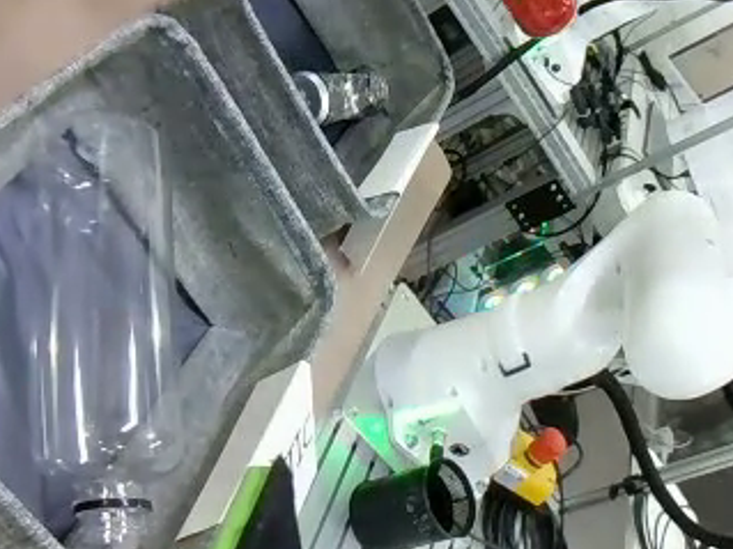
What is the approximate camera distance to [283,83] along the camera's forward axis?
568 mm

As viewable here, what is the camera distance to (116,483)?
1.456ft

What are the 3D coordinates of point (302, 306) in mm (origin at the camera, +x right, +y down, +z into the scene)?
(-43, 21, 556)

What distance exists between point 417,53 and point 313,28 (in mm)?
108

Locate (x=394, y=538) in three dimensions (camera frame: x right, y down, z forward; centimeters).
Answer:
(2.4, 26.4, 80.7)

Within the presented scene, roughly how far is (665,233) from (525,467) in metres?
0.377

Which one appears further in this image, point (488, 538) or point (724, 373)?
point (488, 538)

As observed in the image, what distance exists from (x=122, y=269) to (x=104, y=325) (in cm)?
4.3

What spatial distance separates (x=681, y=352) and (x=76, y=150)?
511 mm

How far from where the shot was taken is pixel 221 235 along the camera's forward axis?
54.5 cm

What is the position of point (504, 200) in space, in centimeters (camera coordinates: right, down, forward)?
(34.8, -18.8, 209.6)

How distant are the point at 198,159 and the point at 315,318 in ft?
0.415

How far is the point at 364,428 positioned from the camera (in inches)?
34.76

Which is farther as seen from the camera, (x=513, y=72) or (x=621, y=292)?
(x=513, y=72)

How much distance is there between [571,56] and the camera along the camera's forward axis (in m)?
1.915

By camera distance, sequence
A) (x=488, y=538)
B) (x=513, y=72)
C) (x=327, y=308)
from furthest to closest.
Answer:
(x=513, y=72) → (x=488, y=538) → (x=327, y=308)

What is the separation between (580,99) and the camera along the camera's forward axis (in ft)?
6.772

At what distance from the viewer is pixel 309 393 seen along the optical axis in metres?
0.498

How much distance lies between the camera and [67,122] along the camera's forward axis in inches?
19.75

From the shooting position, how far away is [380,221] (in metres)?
0.678

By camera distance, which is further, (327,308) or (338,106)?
(338,106)

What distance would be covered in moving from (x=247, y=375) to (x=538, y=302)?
39.7 cm

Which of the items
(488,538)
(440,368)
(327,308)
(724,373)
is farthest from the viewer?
(488,538)
